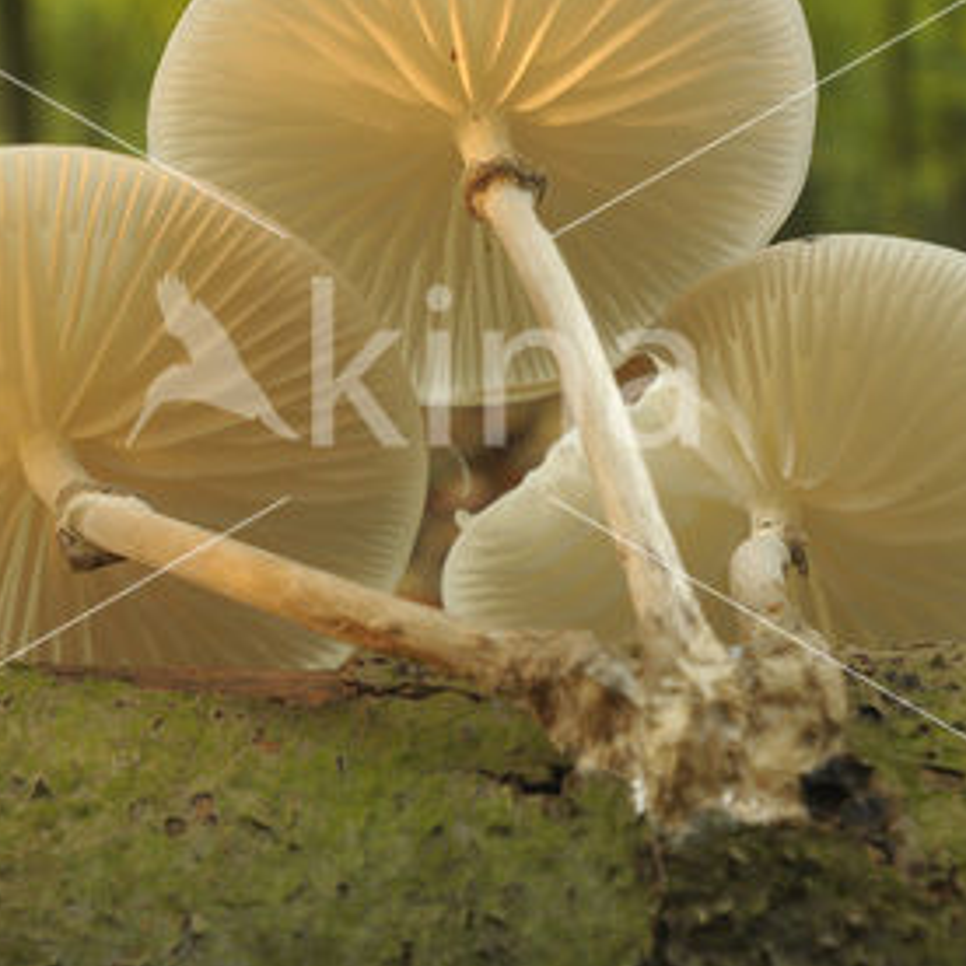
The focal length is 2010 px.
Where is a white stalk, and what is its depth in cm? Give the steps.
Pixel: (603, 435)
Opposite edges: (502, 166), (691, 670)
Apparent span = √((691 − 502)² + (670 − 166)²) = 538 px
Real span ≈ 4.1 cm
Distance = focal length × real span ÷ apparent span = 2010 × 4.1 ÷ 538 = 15.3 cm
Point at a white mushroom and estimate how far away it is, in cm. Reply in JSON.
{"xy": [505, 124], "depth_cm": 19.2}
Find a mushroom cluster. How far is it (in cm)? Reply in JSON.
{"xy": [288, 400], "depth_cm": 17.3}
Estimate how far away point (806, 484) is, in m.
0.176
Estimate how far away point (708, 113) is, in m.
0.186
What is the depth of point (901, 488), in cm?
17.3
